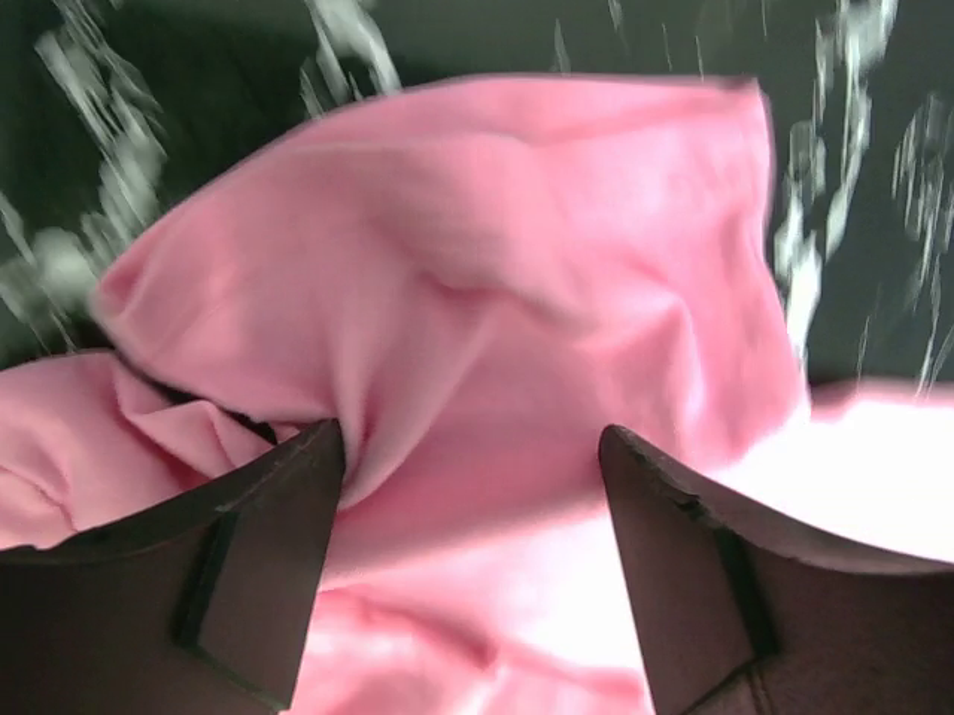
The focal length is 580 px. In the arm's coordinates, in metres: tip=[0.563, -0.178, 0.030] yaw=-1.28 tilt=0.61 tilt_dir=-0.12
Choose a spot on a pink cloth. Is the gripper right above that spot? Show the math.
Pink cloth: at (482, 271)
Spot straight below the gripper: (470, 435)
Offset right in the image ≈ 0.002 m
Offset up in the image ≈ 0.043 m
Image right, in the arm's axes = (cos(yaw), sin(yaw)) = (cos(-1.28), sin(-1.28)) = (0.287, -0.958)
Image up, in the arm's axes = (-sin(yaw), cos(yaw)) = (0.958, 0.287)
Move = offset right × image right + offset up × image up = 0.002 × (0.287, -0.958) + 0.043 × (0.958, 0.287) = (0.042, 0.010) m
Goal = tip + move = (0.563, -0.178) + (0.042, 0.010) = (0.605, -0.168) m
Distance to move = √(0.042² + 0.010²) = 0.043 m
Lined up (within 0.02 m)? 0.043 ≥ 0.02, so no
